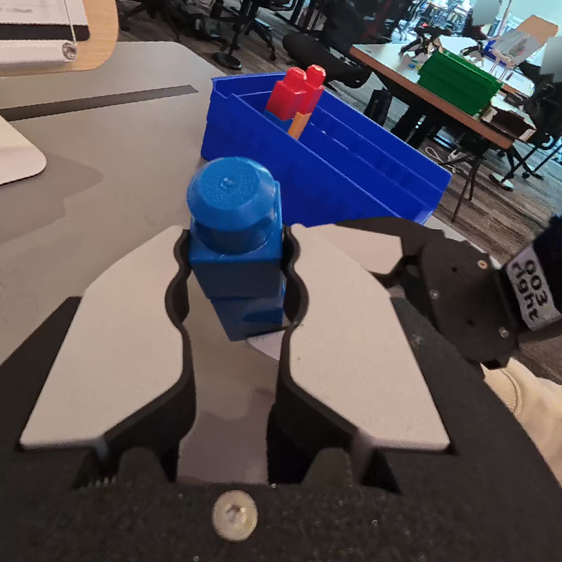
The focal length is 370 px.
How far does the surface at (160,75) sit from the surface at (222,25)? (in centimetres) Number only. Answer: 337.3
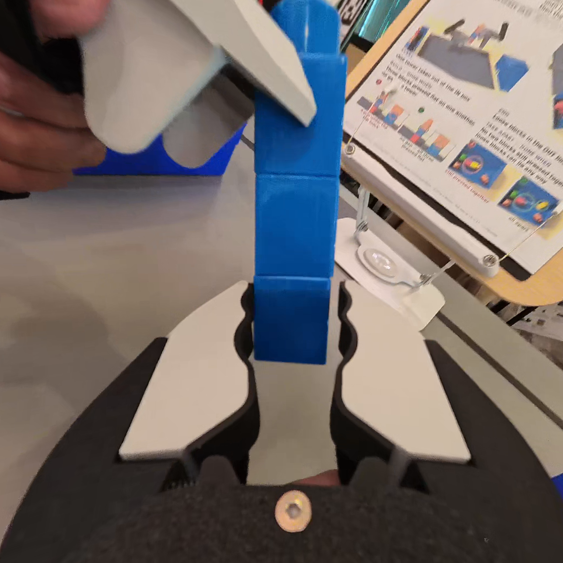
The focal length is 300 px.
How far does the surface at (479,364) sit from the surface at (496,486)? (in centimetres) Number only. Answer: 42.1
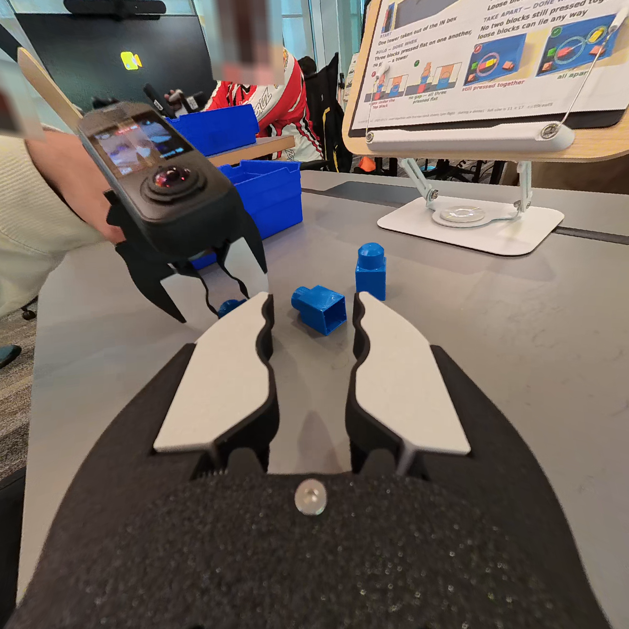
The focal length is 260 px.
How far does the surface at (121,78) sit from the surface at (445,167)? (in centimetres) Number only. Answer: 347.0
